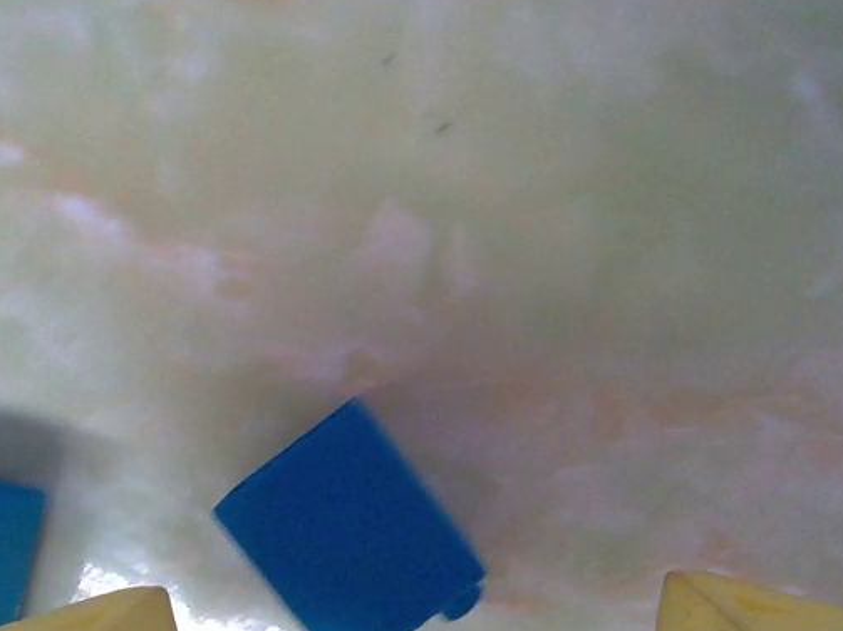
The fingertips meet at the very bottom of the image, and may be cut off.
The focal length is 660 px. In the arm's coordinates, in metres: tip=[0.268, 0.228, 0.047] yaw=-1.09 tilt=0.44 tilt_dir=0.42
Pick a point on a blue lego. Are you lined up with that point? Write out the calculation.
Blue lego: pixel (337, 521)
Going straight down, the gripper lands at: (412, 563)
Error right in the image ≈ -0.012 m
Error up in the image ≈ 0.009 m
Image right, in the arm's axes = (cos(yaw), sin(yaw)) = (cos(-1.09), sin(-1.09)) = (0.462, -0.887)
Image up, in the arm's axes = (-sin(yaw), cos(yaw)) = (0.887, 0.462)
Move = error right × image right + error up × image up = -0.012 × (0.462, -0.887) + 0.009 × (0.887, 0.462) = (0.002, 0.015) m
Goal = tip + move = (0.268, 0.228) + (0.002, 0.015) = (0.270, 0.243) m
Length of the move = √(0.002² + 0.015²) = 0.015 m
Lined up (within 0.02 m)? 0.015 < 0.02, so yes
